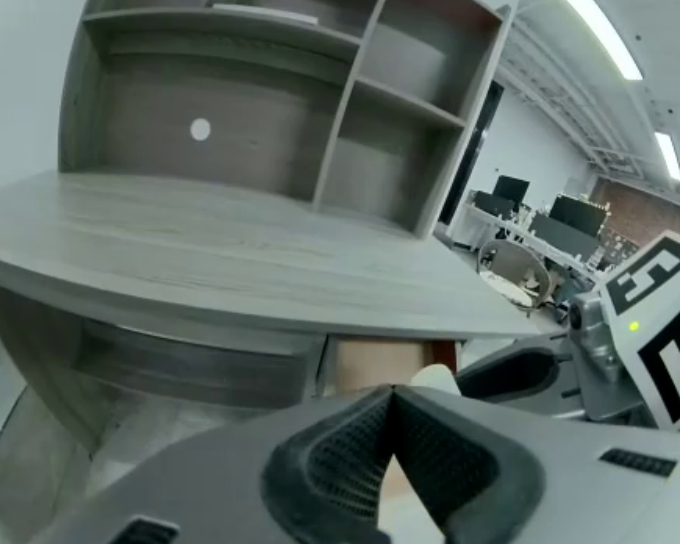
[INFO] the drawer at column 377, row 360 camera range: 12.0 inches
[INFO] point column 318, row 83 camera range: 16.6 inches
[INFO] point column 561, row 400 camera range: 3.4 inches
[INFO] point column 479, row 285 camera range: 13.3 inches
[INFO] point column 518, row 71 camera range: 71.0 inches
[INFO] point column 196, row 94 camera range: 16.0 inches
